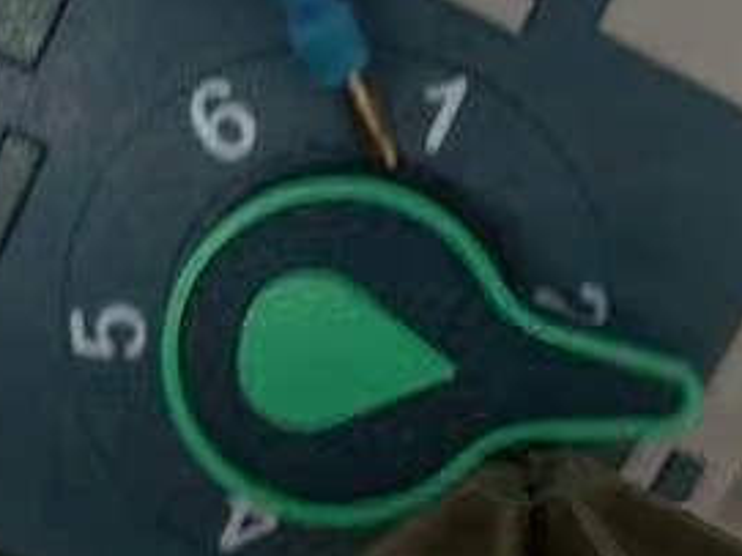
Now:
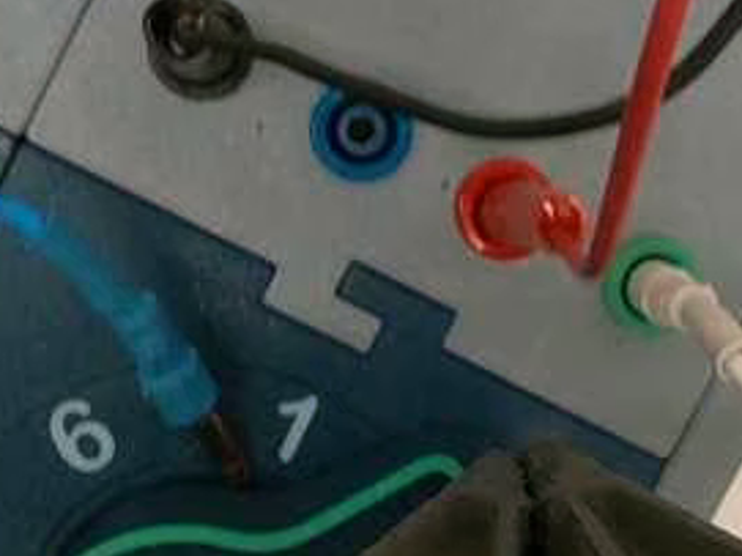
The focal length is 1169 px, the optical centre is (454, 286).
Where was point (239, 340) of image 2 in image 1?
[384, 20]
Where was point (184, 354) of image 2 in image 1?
[337, 4]
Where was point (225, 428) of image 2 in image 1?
[371, 107]
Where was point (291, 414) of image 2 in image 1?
[438, 100]
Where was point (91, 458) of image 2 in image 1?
[233, 143]
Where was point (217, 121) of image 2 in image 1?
out of view
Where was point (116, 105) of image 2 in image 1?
out of view
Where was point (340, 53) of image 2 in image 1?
out of view
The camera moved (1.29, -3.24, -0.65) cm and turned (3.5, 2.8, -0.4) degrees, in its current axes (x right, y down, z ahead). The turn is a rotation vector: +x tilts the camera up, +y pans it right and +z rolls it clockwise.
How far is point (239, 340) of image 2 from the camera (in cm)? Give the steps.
In image 1: (384, 20)
Lens distortion: small
With the camera's turn undone = (384, 20) rotated by (-3.5, -2.8, 0.4) degrees = (329, 93)
Parallax in y = 93 - 340 = -247 px
Pixels from centre = 93 - 286 = -193 px
Depth = (focal length × move down - pixels from centre × move ahead) / parallax = (1169 × (-3.24) - (-193) × (-0.65)) / (-247) = (-3787.56 - 125.45) / (-247) = -3913.01 / (-247) = 15.8 cm
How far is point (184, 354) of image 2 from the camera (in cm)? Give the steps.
In image 1: (337, 4)
Lens distortion: small
With the camera's turn undone = (337, 4) rotated by (-3.5, -2.8, 0.4) degrees = (283, 76)
Parallax in y = 76 - 354 = -278 px
Pixels from centre = 76 - 286 = -210 px
Depth = (focal length × move down - pixels from centre × move ahead) / parallax = (1169 × (-3.24) - (-210) × (-0.65)) / (-278) = (-3787.56 - 136.5) / (-278) = -3924.06 / (-278) = 14.1 cm
